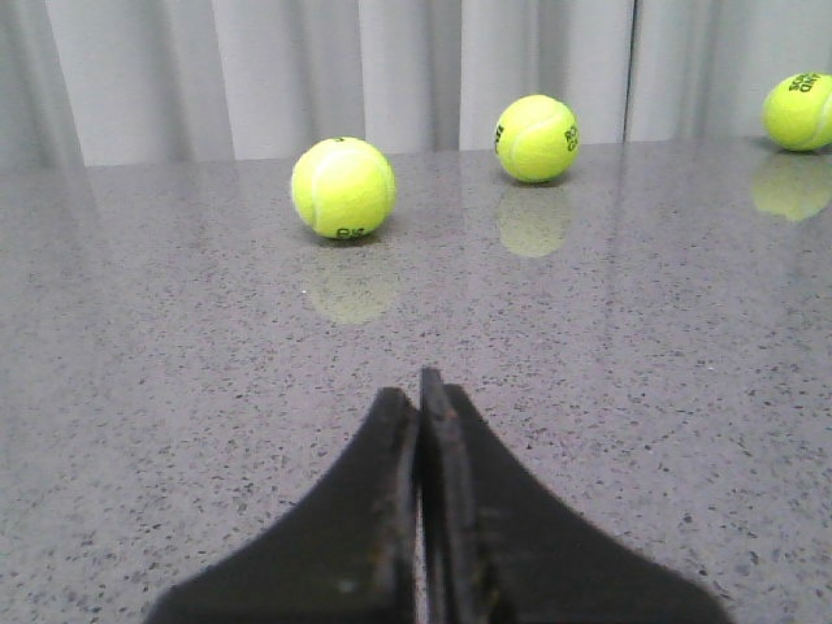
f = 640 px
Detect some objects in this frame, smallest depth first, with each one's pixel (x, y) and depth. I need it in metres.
yellow tennis ball: [345, 187], 0.395 m
yellow tennis ball: [537, 138], 0.489 m
yellow tennis ball: [797, 113], 0.537 m

